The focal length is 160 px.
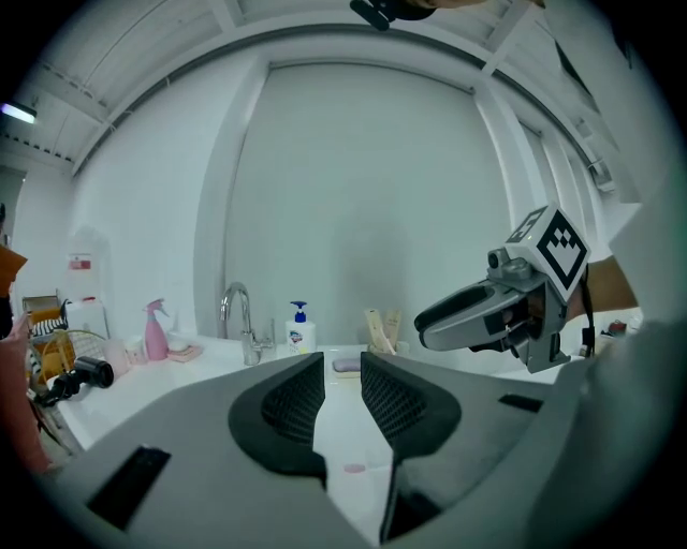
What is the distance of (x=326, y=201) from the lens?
63.7 centimetres

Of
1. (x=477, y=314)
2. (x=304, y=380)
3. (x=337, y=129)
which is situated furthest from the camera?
(x=337, y=129)

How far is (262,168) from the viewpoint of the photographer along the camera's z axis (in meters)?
0.62

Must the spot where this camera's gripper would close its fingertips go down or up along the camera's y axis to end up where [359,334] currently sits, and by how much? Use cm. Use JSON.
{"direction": "down", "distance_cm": 19.2}

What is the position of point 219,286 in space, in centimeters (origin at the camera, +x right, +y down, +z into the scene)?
(-53.5, 5.4, 60.6)

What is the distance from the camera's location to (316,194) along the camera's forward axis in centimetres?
63.5

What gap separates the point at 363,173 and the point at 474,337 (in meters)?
0.73

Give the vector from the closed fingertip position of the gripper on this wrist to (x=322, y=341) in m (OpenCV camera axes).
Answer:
(-0.091, 0.223, 0.524)

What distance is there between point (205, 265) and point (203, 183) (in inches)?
12.56

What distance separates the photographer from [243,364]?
16.33 inches

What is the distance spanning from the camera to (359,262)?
2.110 feet

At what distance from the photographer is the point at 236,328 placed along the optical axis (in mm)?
621

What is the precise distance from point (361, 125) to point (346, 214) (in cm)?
50.4

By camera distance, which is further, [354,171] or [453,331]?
[354,171]

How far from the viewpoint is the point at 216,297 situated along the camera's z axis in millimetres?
586

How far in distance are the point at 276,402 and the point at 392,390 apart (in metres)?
0.06

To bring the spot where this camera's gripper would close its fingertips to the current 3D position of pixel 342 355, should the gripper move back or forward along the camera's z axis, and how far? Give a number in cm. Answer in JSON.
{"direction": "forward", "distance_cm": 36.8}

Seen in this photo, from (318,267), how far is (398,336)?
447 millimetres

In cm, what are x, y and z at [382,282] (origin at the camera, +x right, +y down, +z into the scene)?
(16.1, 3.3, 64.8)

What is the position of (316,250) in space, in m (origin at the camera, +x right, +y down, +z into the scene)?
(-0.107, -0.096, 0.636)

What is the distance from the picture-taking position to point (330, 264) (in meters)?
0.64

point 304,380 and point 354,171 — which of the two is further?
point 354,171

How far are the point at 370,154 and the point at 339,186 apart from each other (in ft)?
0.74

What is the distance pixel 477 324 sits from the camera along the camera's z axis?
112 millimetres

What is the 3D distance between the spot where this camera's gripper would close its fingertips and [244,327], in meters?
0.44

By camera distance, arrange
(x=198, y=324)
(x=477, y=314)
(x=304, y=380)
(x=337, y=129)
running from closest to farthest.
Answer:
(x=304, y=380), (x=477, y=314), (x=198, y=324), (x=337, y=129)
